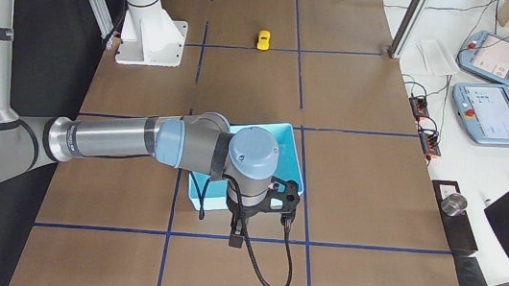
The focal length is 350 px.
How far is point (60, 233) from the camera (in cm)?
102.4
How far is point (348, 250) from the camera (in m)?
0.996
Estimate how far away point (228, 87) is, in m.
1.348
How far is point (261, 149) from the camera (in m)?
0.523
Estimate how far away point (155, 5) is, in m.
1.300
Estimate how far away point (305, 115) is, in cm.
126.8
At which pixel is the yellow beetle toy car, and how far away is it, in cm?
(264, 35), 146.4 cm
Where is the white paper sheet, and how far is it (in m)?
(437, 61), 1.563 m
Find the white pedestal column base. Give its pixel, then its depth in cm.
(149, 34), 137.1 cm
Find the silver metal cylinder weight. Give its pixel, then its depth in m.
(453, 204), 1.086 m
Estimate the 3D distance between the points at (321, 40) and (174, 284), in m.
1.107
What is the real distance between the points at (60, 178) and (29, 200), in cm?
16.0
